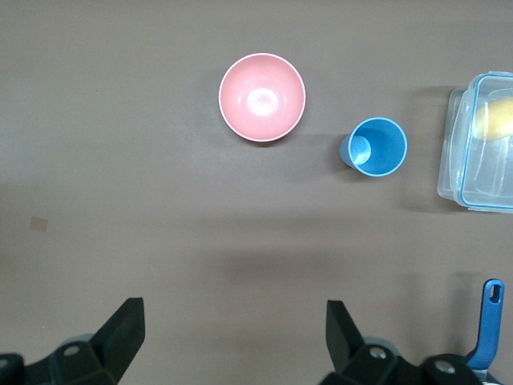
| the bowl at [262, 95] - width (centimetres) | 14 |
